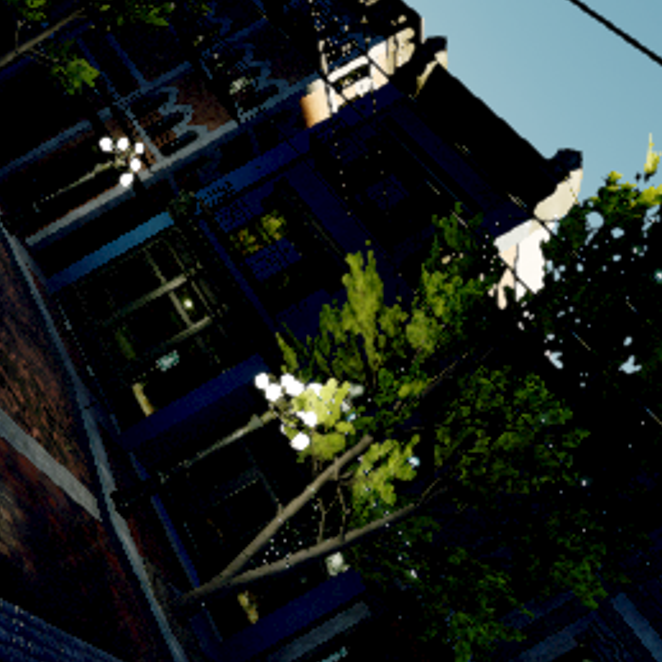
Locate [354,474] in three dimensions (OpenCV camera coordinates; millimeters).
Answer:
(243, 2054, 11726)

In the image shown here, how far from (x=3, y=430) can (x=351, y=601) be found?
26.8ft

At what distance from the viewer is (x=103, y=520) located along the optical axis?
11286mm

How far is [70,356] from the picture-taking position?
1671 cm

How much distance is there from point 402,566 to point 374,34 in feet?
51.2

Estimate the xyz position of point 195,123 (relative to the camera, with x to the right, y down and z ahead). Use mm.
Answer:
(-3835, -5612, 22256)

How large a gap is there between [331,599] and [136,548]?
4229mm

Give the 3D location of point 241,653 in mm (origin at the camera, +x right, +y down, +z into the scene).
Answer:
(-1679, 5809, 14379)

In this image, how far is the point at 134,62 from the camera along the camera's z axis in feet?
78.8

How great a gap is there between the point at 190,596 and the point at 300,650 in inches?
141

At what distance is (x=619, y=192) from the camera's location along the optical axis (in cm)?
1131

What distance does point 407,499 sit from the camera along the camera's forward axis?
1390 cm

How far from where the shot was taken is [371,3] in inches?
929

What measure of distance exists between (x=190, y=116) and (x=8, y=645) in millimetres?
18693

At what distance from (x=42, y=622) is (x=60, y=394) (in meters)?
7.54

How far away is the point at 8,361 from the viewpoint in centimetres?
1123

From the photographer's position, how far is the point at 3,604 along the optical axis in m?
6.08

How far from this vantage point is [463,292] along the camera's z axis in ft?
37.4
